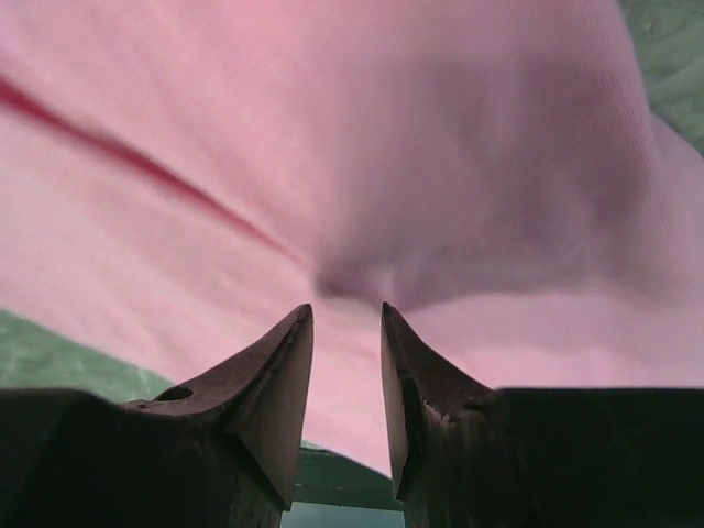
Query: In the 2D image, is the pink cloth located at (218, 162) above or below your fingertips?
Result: above
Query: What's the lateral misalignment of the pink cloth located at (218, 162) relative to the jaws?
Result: left: 36 millimeters
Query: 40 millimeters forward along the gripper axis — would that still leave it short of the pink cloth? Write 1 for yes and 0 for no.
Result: 0
